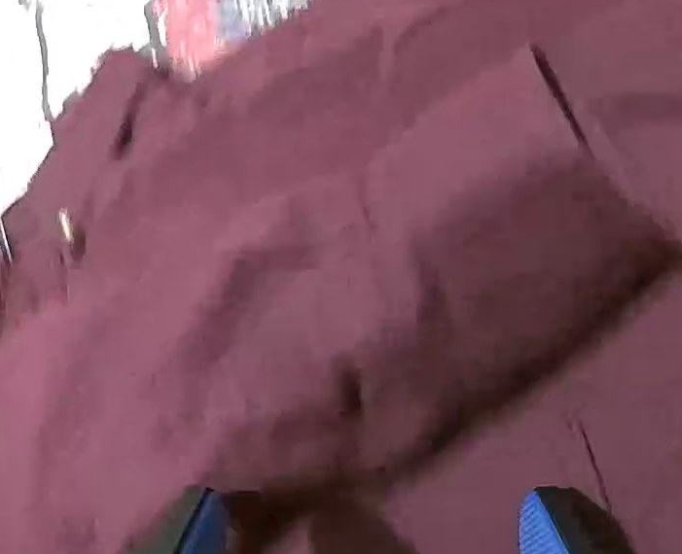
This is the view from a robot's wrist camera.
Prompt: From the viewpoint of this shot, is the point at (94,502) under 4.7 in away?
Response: nope

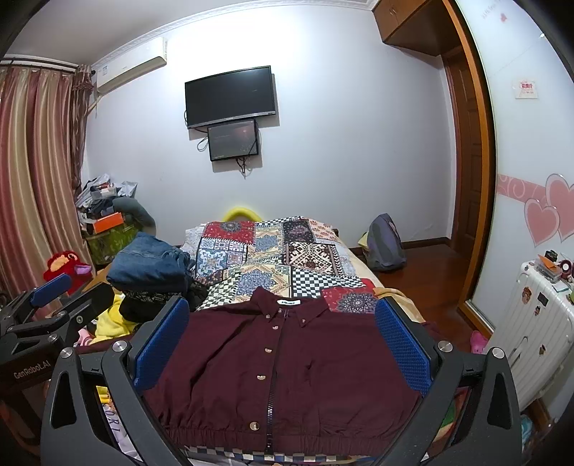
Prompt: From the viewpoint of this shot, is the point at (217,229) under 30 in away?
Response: nope

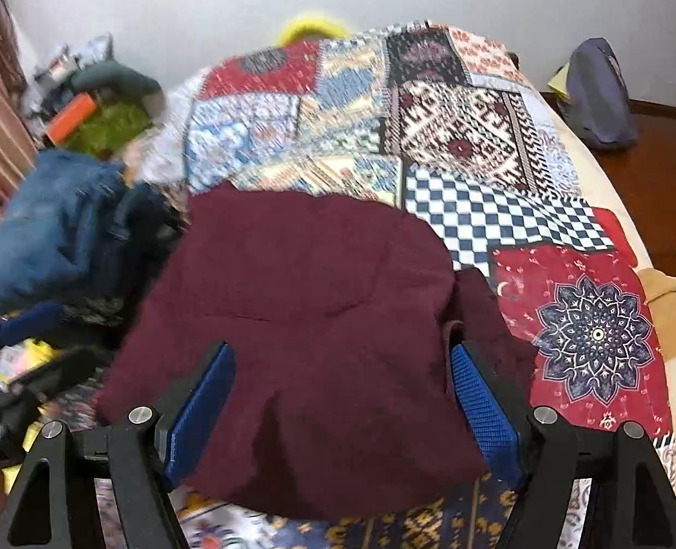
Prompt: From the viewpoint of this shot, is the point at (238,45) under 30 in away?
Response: nope

